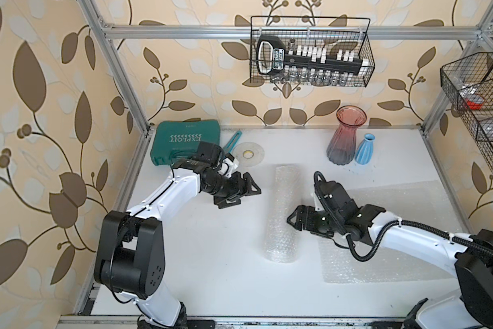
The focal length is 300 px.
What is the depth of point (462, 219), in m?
1.02
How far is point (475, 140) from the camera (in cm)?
76.7
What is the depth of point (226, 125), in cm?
126.5
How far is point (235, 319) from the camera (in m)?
0.78
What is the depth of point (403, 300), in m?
0.83
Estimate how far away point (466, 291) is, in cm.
45.5
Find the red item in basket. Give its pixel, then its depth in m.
(473, 102), 0.821 m
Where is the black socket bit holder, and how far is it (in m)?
(302, 63), 0.852 m
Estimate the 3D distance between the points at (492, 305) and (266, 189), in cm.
69.6
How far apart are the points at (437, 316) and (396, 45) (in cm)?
79.8
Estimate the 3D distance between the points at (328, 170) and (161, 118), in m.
0.71
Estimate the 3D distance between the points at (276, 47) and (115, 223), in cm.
60.9
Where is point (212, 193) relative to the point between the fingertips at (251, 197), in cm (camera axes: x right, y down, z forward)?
-9.3, -2.5, -11.0
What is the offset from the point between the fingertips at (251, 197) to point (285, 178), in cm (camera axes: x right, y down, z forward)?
10.7, -5.0, 8.9
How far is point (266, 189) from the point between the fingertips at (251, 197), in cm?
15.9
